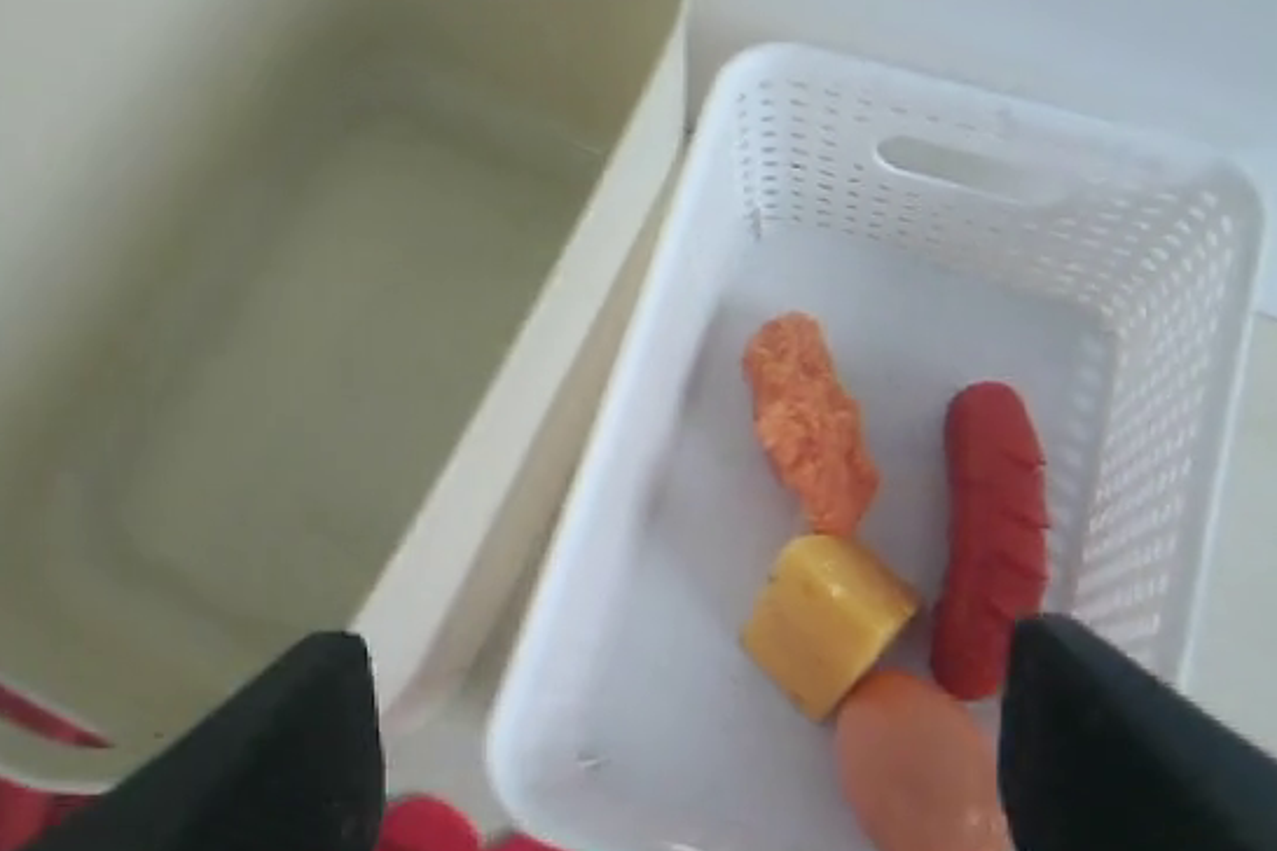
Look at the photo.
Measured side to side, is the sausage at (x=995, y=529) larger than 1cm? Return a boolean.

true

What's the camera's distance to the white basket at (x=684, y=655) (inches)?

approx. 13.7in

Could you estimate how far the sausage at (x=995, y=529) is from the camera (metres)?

approx. 0.337m

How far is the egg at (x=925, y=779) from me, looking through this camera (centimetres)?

approx. 30.6cm

